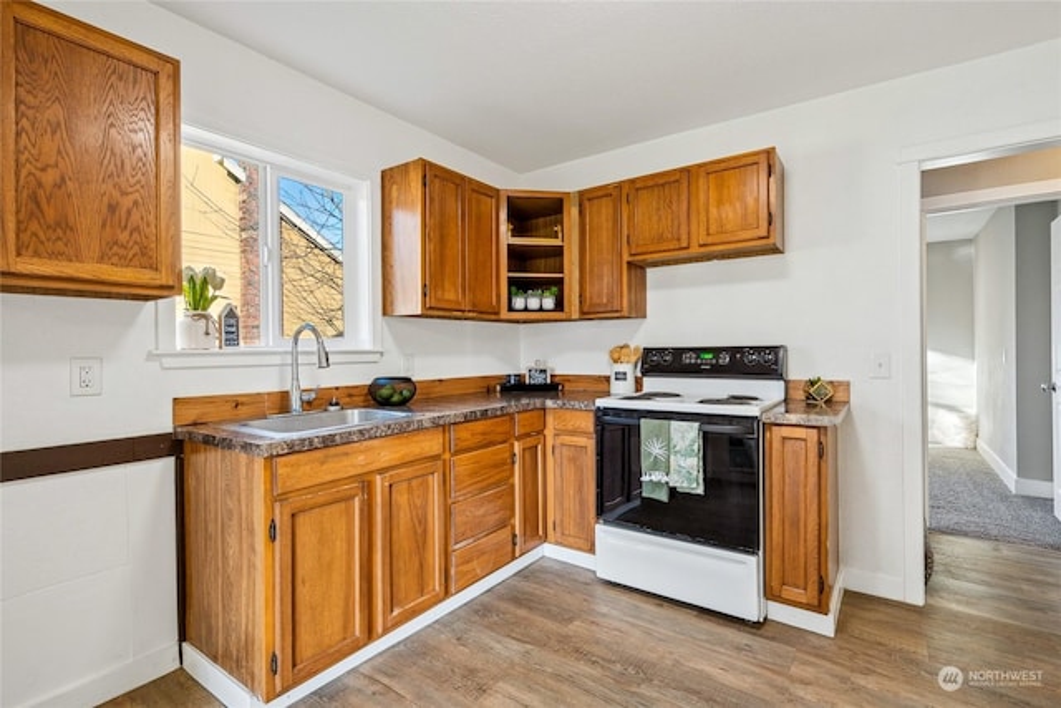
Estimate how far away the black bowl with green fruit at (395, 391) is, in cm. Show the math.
Opposite edges: (368, 391), (416, 391)
Physical size: about 24.7 cm
Size in the image = 416 - 368 = 48 px
Focal length: about 520 px
Distance from the camera = focal length * physical size / size in the image = 520 * 24.7 / 48 = 267.6 cm
